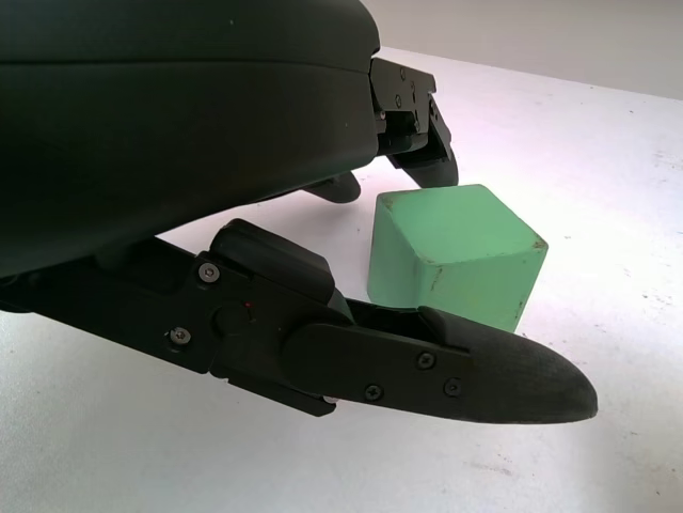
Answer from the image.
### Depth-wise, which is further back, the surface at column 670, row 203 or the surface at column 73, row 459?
The surface at column 670, row 203

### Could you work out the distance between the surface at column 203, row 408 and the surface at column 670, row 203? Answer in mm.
331 mm

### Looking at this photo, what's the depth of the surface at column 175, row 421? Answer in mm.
145 mm

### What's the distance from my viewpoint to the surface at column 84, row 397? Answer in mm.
152 mm

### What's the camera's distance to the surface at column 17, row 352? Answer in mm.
167 mm

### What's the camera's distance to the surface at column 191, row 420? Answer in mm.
145 mm

